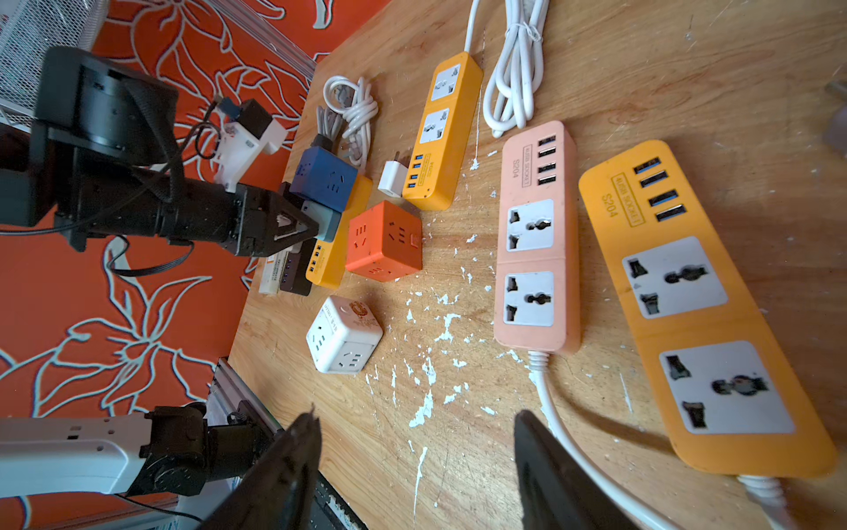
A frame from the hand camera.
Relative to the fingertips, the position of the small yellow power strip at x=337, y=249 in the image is higher.
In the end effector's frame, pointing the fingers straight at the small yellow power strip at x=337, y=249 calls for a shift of 110 millimetres left and 84 millimetres down.
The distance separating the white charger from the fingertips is 304 millimetres.
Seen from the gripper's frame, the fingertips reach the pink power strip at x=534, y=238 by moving 83 millimetres right, 6 millimetres up and 133 millimetres forward.
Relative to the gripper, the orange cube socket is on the left.
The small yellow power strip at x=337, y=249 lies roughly 336 millimetres from the fingertips.
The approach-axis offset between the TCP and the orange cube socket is 204 millimetres.
